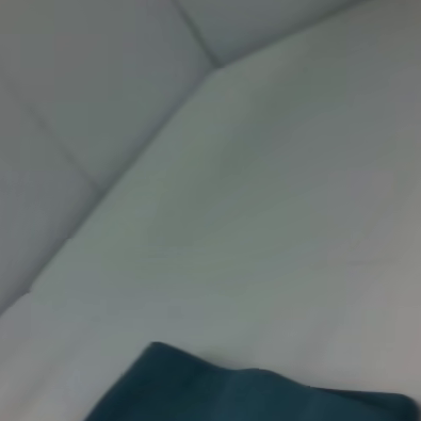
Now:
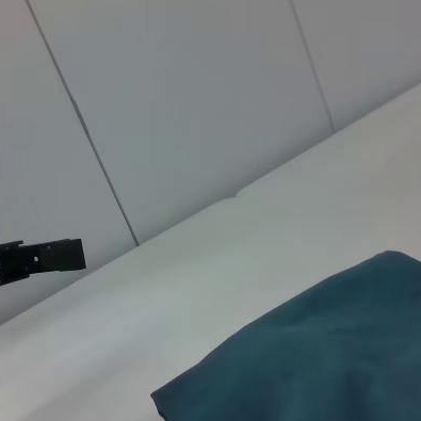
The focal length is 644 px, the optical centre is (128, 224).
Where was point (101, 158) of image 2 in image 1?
out of view
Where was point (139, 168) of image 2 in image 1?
out of view
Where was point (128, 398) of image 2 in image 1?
out of view
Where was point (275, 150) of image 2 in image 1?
[55, 231]
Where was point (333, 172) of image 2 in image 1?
[108, 244]
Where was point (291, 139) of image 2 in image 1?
[67, 215]
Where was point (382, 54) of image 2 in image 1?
[124, 114]
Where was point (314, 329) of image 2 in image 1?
out of view
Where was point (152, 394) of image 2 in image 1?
out of view
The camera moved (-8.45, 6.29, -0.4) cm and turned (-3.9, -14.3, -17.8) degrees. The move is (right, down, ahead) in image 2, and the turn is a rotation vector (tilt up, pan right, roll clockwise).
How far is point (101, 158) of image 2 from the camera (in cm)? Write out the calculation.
In image 1: out of view, so can't triangulate
Depth by eye ≈ 93.4 cm
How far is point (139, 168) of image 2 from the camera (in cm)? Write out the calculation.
In image 1: out of view, so can't triangulate
Depth by eye ≈ 95.6 cm
